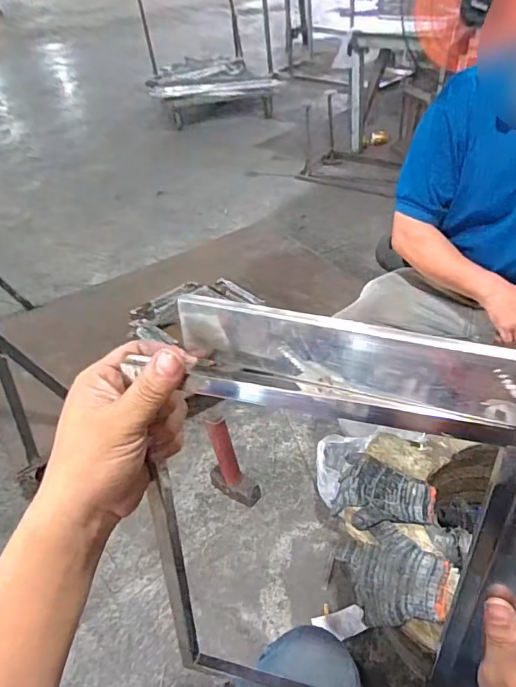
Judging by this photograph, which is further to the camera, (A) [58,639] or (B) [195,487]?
(B) [195,487]

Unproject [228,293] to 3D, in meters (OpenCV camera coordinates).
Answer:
(-0.089, -0.150, 1.678)

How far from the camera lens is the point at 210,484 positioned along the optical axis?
1298mm

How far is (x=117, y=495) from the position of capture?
304 mm

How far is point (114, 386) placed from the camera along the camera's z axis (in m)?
0.32

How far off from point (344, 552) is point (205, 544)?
56.6 centimetres

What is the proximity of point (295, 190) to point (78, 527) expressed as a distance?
104.93 inches

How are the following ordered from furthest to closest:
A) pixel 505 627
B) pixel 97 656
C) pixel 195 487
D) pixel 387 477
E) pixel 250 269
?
pixel 250 269 → pixel 195 487 → pixel 97 656 → pixel 387 477 → pixel 505 627

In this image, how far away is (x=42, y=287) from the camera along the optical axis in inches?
87.64

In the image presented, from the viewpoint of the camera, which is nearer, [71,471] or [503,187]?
[71,471]

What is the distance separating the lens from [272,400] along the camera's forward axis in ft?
4.91

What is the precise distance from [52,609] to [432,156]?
96.2 centimetres

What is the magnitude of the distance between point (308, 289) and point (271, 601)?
1.13 m

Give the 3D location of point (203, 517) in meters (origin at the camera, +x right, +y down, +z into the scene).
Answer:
(-0.141, 0.461, 1.215)

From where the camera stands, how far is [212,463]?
1343 mm

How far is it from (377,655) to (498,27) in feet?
3.80

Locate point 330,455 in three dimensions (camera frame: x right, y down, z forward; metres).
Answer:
(0.177, 0.276, 1.120)

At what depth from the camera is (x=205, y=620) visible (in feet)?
3.24

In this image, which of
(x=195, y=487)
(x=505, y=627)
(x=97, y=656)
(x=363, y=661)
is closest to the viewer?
(x=505, y=627)

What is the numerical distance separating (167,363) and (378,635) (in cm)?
90.4

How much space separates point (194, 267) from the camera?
1.93 m

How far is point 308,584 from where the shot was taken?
102.4 cm

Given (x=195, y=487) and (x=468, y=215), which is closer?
(x=468, y=215)
